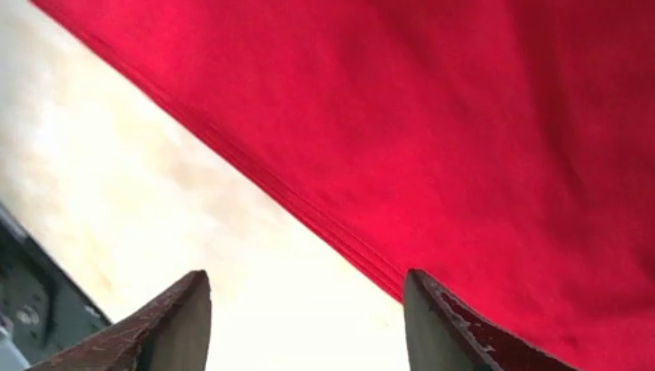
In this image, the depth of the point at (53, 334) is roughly 422 mm.
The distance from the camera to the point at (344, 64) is 219 mm.
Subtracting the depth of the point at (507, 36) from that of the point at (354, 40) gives 33 mm.
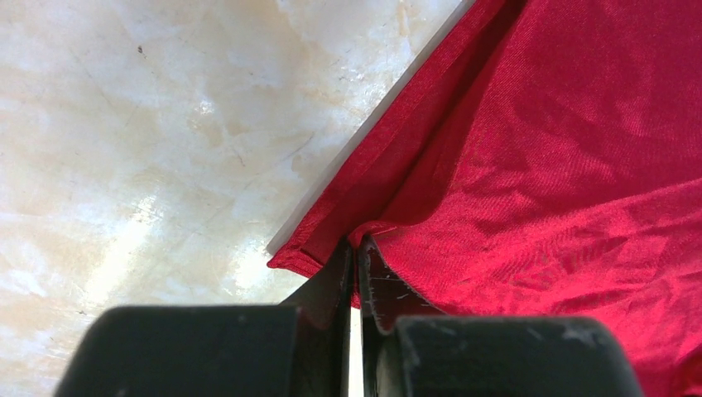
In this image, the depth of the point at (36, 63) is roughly 90 mm.
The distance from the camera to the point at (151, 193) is 119 mm.
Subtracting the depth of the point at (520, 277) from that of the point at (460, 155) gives -57 mm.
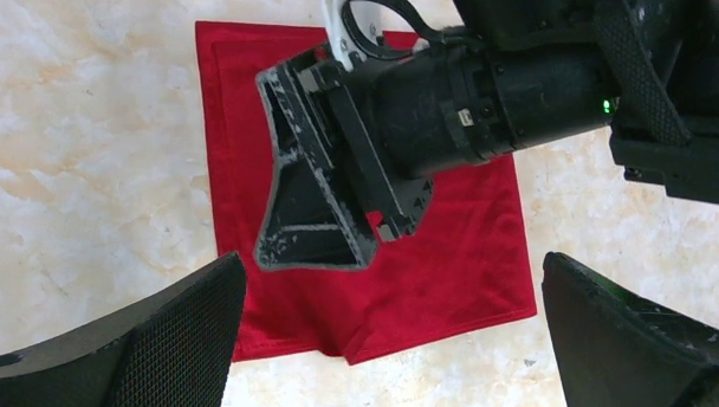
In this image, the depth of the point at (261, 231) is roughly 277 mm.
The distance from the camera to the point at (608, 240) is 464 mm.
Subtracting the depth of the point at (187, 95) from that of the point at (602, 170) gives 117 mm.
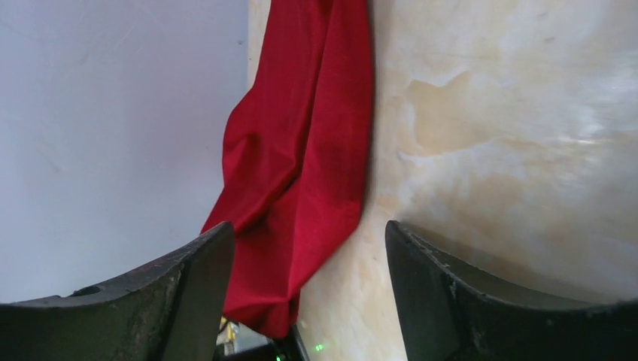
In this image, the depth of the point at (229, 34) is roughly 418 mm.
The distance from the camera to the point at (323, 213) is 170 mm.
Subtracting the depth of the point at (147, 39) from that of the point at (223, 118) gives 85 mm.
